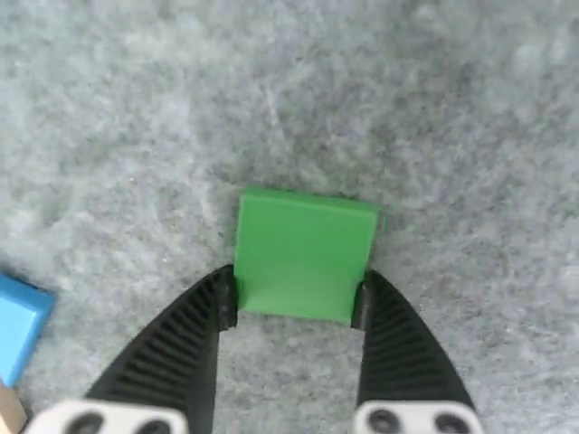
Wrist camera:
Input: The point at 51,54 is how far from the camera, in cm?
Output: Roughly 10.4 centimetres.
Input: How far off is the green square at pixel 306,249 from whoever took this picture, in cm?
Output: Roughly 11.1 centimetres.
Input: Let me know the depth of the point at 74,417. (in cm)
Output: Roughly 7.2 centimetres.
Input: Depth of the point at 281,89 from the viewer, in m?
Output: Roughly 0.106 metres.
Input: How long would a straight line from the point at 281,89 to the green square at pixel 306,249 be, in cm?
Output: Roughly 4.3 centimetres.
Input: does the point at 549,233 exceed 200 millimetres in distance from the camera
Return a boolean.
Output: False
